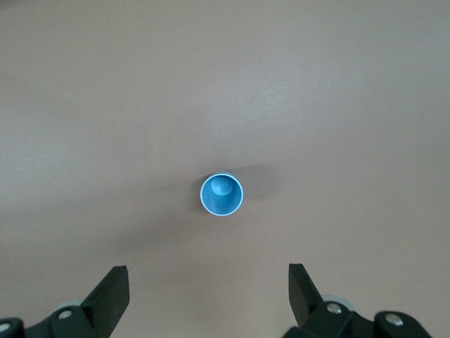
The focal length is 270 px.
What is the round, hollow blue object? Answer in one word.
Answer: Cup
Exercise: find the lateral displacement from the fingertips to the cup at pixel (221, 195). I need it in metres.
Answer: right 0.004
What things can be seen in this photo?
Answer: A blue cup and two black gripper fingers
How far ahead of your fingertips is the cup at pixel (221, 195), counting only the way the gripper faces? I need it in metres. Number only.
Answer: 0.423
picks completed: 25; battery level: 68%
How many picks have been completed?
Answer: 25 picks have been completed.
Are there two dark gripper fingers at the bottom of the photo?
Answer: Yes, there are two.
